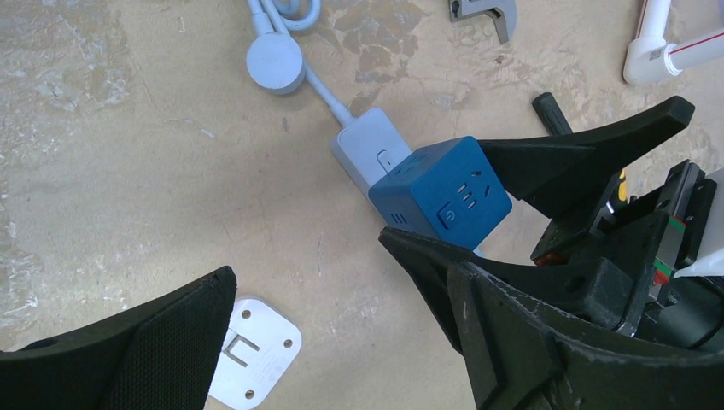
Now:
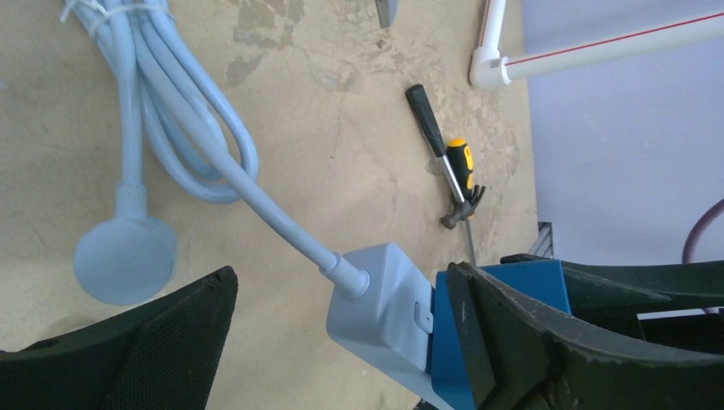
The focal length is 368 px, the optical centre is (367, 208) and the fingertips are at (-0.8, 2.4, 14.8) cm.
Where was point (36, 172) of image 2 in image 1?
[225, 188]
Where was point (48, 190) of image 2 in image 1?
[231, 200]
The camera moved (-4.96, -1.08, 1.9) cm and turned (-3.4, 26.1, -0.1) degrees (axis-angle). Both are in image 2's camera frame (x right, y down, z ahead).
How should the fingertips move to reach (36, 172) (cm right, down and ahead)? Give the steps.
Match in image 1: (225, 188)
Lens distortion: small
Corrected for the turn = (225, 188) rotated by (3.4, -26.1, 0.1) degrees = (-32, 153)
Disparity in x = -32 - 36 = -68 px
Pixels from centre = -32 - 367 = -399 px
Depth = (focal length * move right - pixels from centre * move ahead) / disparity = (368 * (-4.96) - (-399) * 1.9) / (-68) = (-1825.28 - (-758.1)) / (-68) = -1067.18 / (-68) = 15.7 cm
Right of the camera ≈ -14.4 cm
Down from the camera ≈ -1.6 cm
Offset = (right, down, depth) - fingertips = (-14.4, -1.6, 15.7) - (-0.8, 2.4, 14.8) = (-13.6, -4.0, 0.9) cm
Would the fingertips close on that exact spot? no
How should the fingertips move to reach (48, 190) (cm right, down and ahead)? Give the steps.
Match in image 1: (231, 200)
Lens distortion: small
Corrected for the turn = (231, 200) rotated by (3.4, -26.1, 0.1) degrees = (-20, 170)
Disparity in x = -20 - 48 = -68 px
Pixels from centre = -20 - 367 = -387 px
Depth = (focal length * move right - pixels from centre * move ahead) / disparity = (368 * (-4.96) - (-387) * 1.9) / (-68) = (-1825.28 - (-735.3)) / (-68) = -1089.98 / (-68) = 16.0 cm
Right of the camera ≈ -14.1 cm
Down from the camera ≈ -0.8 cm
Offset = (right, down, depth) - fingertips = (-14.1, -0.8, 16.0) - (-0.8, 2.4, 14.8) = (-13.3, -3.2, 1.2) cm
Would the fingertips close on that exact spot? no
